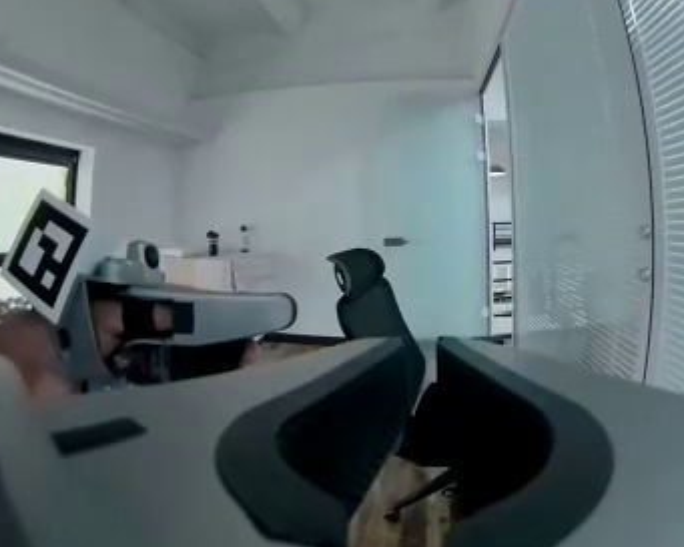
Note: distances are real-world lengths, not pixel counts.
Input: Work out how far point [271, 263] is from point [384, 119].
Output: The vector from point [271, 263] to point [384, 119] has a length of 175 cm.
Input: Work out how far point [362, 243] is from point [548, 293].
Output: The vector from point [362, 243] to point [548, 293] has a length of 185 cm.
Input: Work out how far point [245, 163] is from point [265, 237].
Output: The vector from point [245, 163] to point [265, 237] has a length of 77 cm.
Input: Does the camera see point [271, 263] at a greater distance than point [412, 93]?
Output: yes
